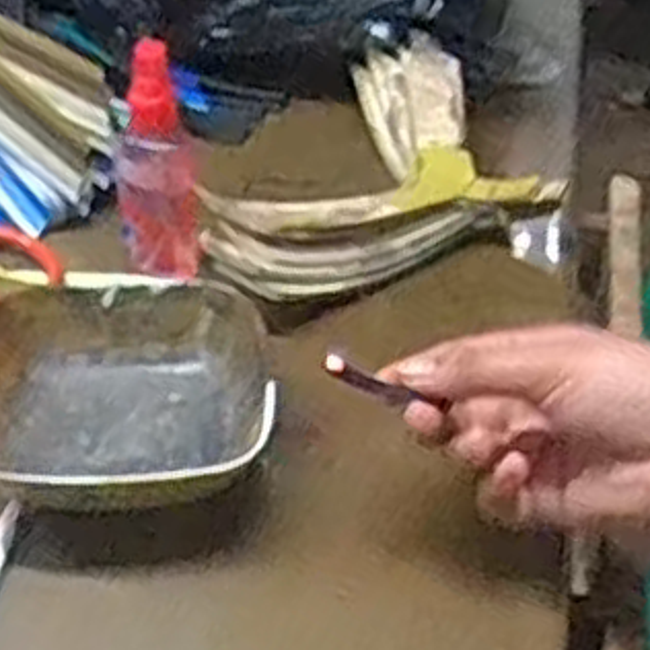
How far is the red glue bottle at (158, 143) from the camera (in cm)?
61.1
